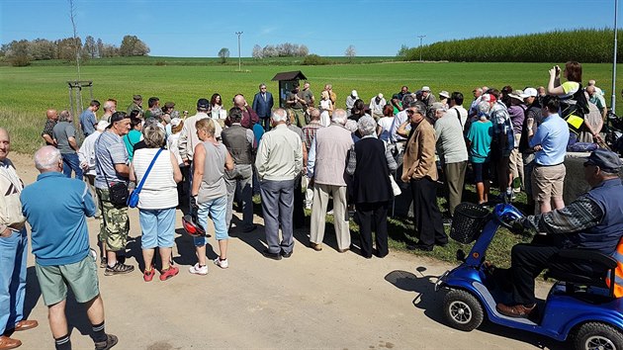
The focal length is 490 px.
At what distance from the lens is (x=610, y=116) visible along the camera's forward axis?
492 inches

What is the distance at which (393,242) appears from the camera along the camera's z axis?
24.7 ft

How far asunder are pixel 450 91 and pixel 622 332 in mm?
34785

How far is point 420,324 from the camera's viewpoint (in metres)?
5.07

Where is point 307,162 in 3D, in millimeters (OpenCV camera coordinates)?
(-74, -205, 8094)

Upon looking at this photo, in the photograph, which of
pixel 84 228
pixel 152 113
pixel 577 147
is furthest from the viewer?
pixel 152 113

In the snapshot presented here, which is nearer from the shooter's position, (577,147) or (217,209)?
(217,209)

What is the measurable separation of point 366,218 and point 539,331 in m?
2.96

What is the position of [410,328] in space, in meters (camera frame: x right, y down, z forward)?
(1.01, 1.57, 4.99)

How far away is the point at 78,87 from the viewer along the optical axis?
14367mm

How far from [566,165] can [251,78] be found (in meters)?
54.4

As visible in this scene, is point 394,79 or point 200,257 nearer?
point 200,257

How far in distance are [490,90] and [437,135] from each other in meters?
4.51

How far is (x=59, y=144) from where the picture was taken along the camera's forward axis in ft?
32.9

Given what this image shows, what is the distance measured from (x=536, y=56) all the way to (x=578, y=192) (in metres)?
79.7

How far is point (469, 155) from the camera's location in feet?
29.6

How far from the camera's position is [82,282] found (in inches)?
173

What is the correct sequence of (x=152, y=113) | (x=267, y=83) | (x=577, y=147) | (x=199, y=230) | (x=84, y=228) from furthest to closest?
(x=267, y=83) > (x=152, y=113) > (x=577, y=147) > (x=199, y=230) > (x=84, y=228)

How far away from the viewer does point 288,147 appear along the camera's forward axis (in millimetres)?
6922

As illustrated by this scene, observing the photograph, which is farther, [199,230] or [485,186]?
[485,186]

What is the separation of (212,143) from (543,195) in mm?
4667

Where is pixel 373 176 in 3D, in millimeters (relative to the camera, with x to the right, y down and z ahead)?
(866, 21, 6852)

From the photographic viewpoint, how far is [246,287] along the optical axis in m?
6.04
